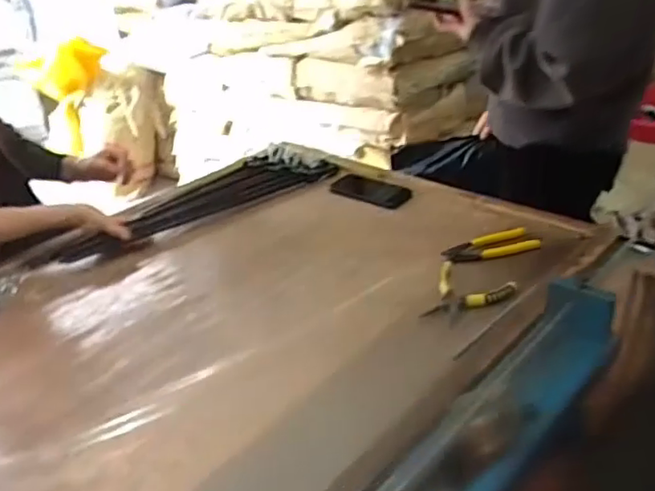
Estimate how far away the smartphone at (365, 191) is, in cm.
124.5
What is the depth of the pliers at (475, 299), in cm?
87.9
